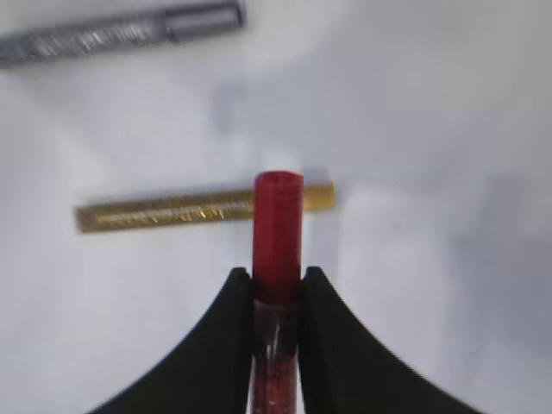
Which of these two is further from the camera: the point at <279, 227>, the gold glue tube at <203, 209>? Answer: The gold glue tube.
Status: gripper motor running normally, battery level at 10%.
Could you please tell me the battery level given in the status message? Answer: The battery level is 10%.
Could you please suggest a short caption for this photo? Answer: Glittery sticks on a pale surface
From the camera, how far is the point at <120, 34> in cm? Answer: Approximately 18.3 cm.
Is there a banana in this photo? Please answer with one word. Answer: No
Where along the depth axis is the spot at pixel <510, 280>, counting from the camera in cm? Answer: Approximately 19.1 cm.
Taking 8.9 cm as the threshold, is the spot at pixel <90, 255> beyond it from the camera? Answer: Yes.
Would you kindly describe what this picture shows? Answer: A dark gripper holds a shiny red stick-like object above a pale surface, where a gold one and a dark grey one are lying.
